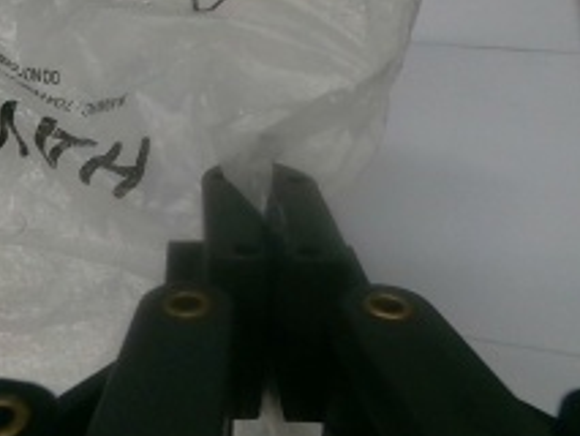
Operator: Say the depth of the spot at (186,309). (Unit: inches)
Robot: The spot at (186,309) sits about 2.9 in away.
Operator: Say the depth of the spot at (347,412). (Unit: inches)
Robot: The spot at (347,412) sits about 2.9 in away.
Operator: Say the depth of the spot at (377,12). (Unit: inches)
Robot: The spot at (377,12) sits about 5.7 in away.
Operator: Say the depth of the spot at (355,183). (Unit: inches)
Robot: The spot at (355,183) sits about 6.3 in away.
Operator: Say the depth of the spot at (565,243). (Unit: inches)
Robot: The spot at (565,243) sits about 6.1 in away.
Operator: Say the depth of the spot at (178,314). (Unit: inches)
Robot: The spot at (178,314) sits about 2.7 in away.
